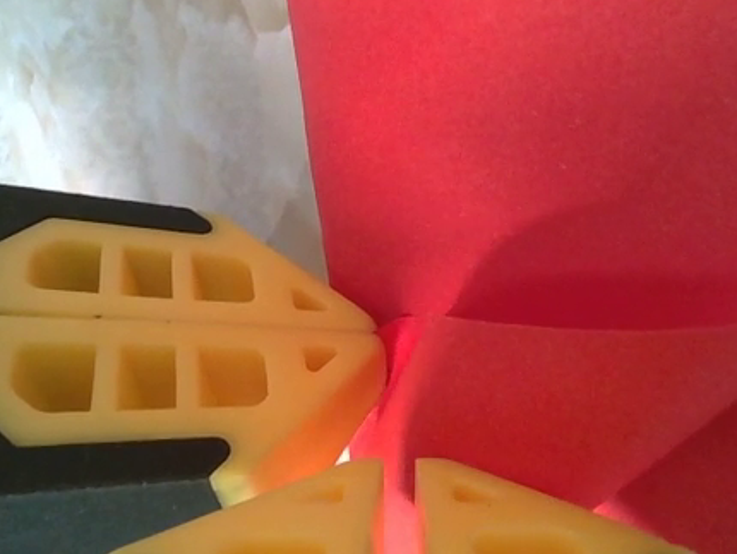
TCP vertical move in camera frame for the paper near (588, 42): up
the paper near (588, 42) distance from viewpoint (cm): 8.0
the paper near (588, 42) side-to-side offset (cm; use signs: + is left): -2.2
